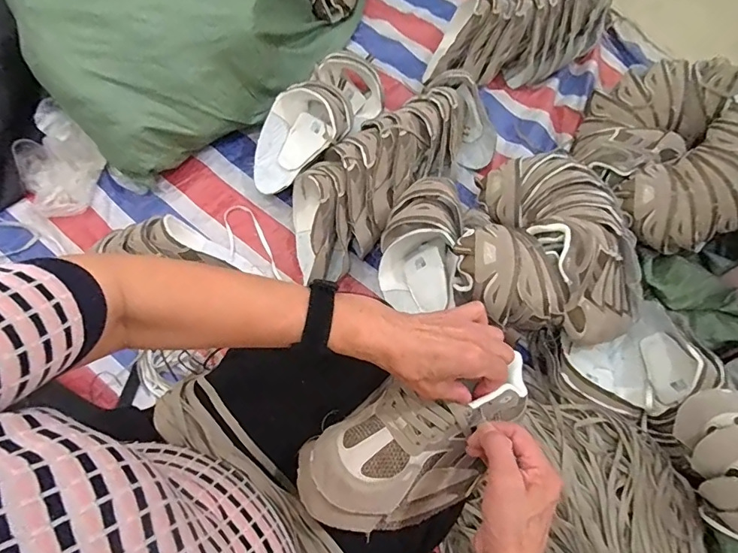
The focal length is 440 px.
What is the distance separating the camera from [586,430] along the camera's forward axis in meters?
0.658

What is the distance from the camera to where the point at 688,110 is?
90.8 cm

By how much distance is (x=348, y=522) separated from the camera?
1.316 feet

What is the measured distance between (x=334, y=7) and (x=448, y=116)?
46.5 centimetres

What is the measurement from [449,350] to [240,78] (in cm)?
78.2

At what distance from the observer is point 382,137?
2.808ft

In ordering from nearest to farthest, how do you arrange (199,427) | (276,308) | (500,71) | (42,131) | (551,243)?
(276,308) → (199,427) → (551,243) → (42,131) → (500,71)

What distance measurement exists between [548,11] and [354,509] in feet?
3.628

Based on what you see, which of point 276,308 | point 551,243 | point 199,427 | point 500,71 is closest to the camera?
point 276,308

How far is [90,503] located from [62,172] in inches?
38.79

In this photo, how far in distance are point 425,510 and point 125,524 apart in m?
0.291

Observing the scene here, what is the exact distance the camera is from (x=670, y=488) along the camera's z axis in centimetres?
60.8

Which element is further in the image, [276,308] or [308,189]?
[308,189]

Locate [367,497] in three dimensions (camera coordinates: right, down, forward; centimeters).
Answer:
(-0.1, 19.7, 39.5)

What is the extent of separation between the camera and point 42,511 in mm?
192

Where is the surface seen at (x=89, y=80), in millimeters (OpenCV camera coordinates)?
(-526, -369, 834)

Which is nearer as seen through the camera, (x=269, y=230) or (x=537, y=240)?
(x=537, y=240)

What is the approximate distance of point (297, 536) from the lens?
0.413 metres

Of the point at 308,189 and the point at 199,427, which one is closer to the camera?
the point at 199,427

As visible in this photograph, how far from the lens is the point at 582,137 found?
3.161 ft

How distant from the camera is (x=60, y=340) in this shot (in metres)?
0.264

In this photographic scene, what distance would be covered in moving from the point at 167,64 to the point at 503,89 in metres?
0.756

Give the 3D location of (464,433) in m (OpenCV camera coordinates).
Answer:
(0.089, 0.148, 0.417)
